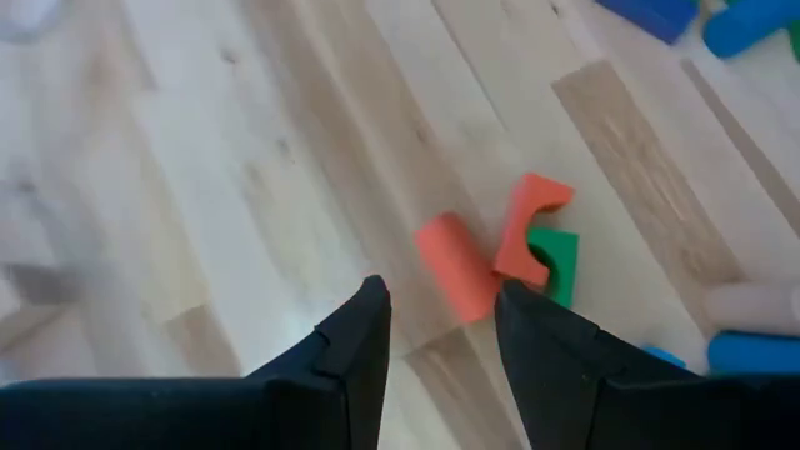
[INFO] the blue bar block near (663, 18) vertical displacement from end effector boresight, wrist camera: 9.7 centimeters up
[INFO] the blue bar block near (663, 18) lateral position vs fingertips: 16.4 centimeters right
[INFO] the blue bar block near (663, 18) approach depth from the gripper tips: 20.7 centimeters
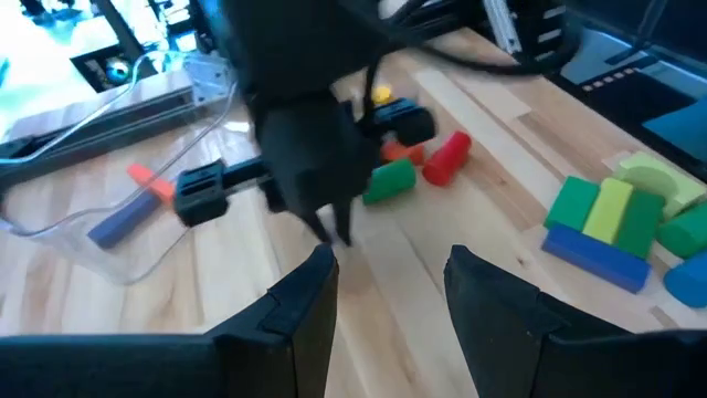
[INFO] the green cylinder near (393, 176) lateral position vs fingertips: 2.6 centimeters right
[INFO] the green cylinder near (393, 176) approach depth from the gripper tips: 25.5 centimeters
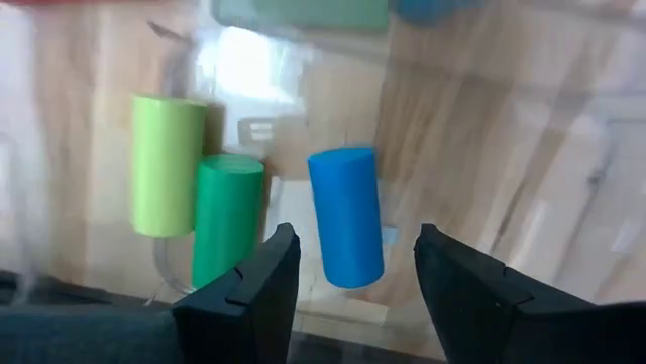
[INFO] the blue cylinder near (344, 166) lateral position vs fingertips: 0.3 centimeters left
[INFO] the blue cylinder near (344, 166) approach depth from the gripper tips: 3.3 centimeters
